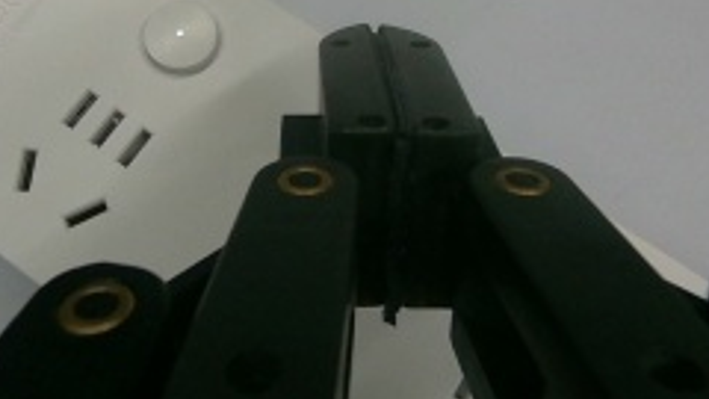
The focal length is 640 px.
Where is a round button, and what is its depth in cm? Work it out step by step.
Position in the image: (184, 33)
Endpoints: (143, 36), (217, 36)
Size in pixels = 217 - 143 = 74 px
True size: about 1.4 cm
Depth = focal length * true size / size in pixels = 640 * 1.4 / 74 = 12.1 cm
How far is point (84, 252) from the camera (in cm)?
11.2
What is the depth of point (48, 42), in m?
0.12
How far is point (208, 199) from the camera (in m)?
0.12
